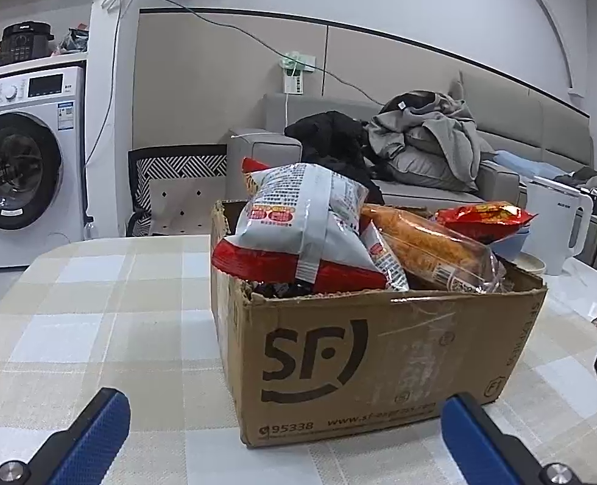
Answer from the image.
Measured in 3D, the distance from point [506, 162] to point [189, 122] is 2.09 m.
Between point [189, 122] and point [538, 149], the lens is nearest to point [189, 122].
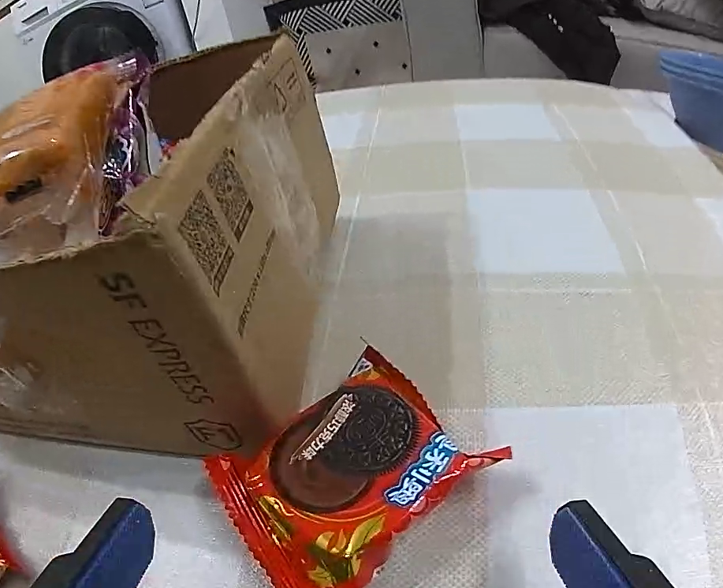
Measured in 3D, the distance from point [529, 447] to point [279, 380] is 0.09 m.
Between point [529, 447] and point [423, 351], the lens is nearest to point [529, 447].
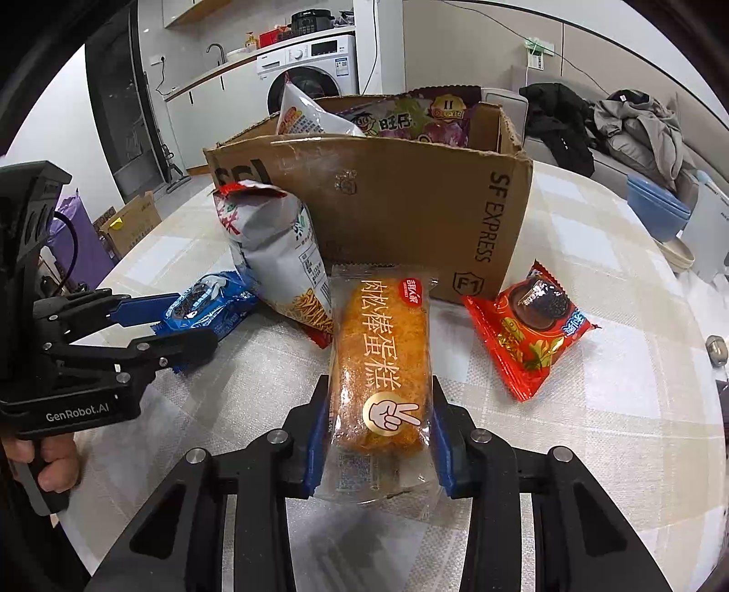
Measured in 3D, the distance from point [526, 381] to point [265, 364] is 0.14 m.
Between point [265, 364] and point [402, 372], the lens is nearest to point [402, 372].
